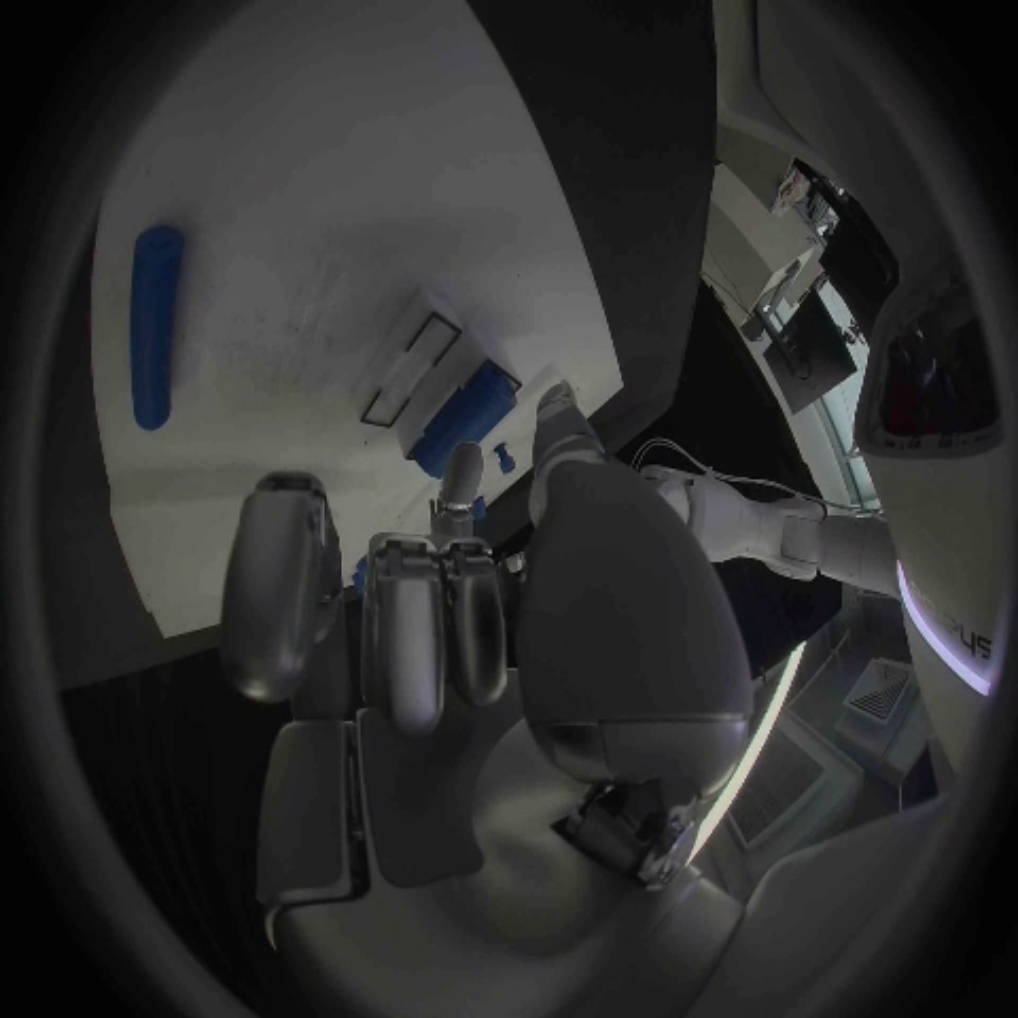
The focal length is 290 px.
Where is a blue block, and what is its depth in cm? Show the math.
Pixel: (465, 416)
Edges: (446, 405), (483, 440)
Span in pixels = sqrt((483 - 446)^2 + (440 - 405)^2) = 51 px
Physical span: about 2.6 cm
Distance from the camera = focal length * physical span / span in pixels = 290 * 2.6 / 51 = 14.8 cm
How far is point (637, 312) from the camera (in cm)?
20.9
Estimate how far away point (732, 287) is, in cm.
104.3
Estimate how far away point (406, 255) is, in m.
0.085
